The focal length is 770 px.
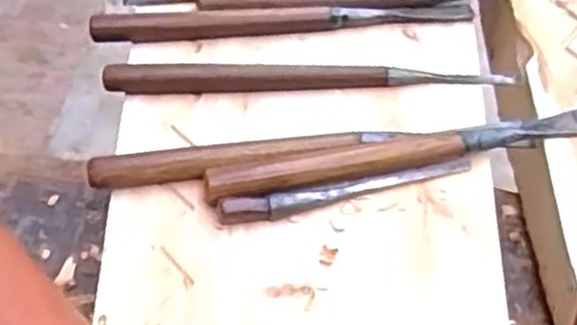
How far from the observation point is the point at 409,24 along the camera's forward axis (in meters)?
0.515

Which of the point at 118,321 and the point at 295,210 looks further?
the point at 295,210

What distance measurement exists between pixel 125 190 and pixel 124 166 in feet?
0.056

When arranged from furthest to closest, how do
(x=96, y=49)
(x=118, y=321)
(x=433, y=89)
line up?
(x=96, y=49), (x=433, y=89), (x=118, y=321)

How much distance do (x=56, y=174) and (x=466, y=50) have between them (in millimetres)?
289

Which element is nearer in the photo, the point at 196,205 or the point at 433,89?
the point at 196,205

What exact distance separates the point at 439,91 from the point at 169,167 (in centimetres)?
18.3

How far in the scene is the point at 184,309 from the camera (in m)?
0.385

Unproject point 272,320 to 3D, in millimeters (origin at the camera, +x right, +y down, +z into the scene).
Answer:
(-8, 78, 379)

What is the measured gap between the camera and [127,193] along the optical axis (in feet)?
1.399

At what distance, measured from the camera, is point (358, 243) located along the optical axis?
16.12 inches

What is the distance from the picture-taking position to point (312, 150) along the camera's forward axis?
1.405 ft

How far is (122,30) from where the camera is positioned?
0.487 metres

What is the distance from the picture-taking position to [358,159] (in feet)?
1.393

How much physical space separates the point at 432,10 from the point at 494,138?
0.122 metres

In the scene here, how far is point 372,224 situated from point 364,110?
98 millimetres

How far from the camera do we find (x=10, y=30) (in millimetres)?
1389

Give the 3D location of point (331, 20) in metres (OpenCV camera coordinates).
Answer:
(0.028, -0.094, 0.505)

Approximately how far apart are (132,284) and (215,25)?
0.617ft

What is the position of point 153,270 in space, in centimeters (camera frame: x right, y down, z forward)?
(-6.9, 5.5, 39.9)

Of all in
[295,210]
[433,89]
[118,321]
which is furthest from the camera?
[433,89]

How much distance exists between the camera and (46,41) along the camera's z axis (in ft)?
4.505

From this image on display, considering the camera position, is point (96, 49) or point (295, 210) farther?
point (96, 49)
